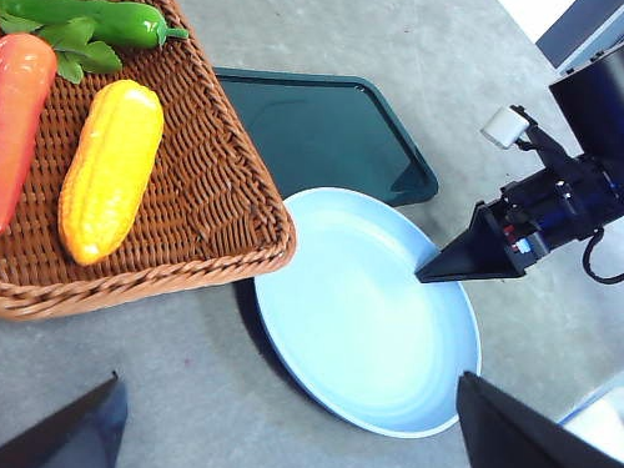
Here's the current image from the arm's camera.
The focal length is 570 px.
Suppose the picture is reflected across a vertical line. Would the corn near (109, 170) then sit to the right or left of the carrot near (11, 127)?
Left
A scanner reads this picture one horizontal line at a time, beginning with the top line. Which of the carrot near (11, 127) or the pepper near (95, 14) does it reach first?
The pepper
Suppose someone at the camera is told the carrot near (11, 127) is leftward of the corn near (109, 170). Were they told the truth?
Yes
